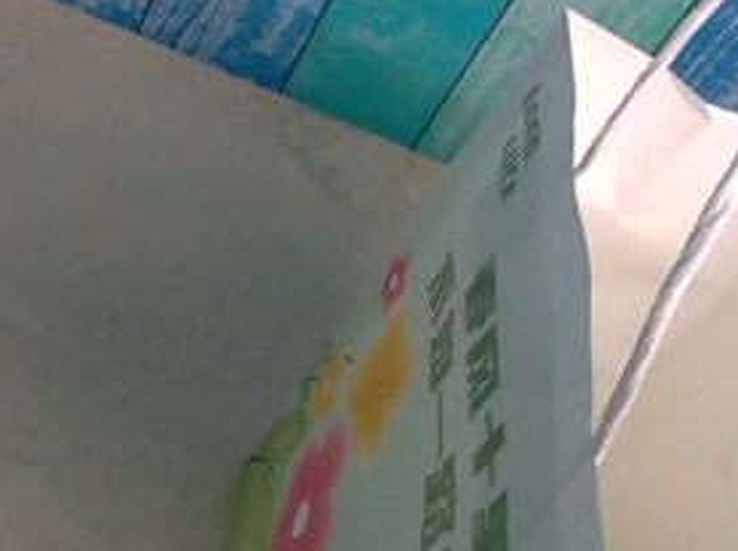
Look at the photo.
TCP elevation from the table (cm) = 32
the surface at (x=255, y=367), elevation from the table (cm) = 0
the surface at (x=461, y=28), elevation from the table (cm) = 8
